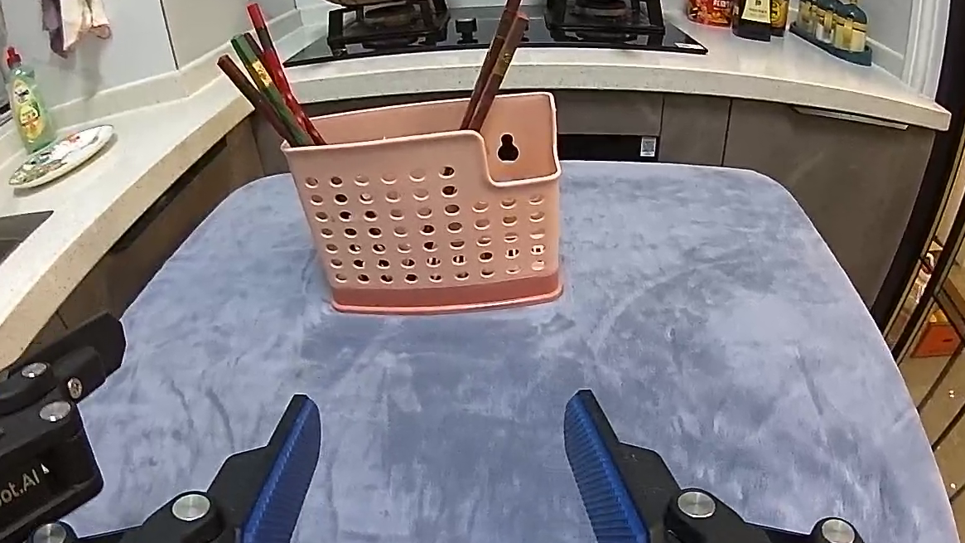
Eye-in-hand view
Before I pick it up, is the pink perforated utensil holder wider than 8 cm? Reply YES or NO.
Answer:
YES
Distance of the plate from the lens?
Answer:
65.6 cm
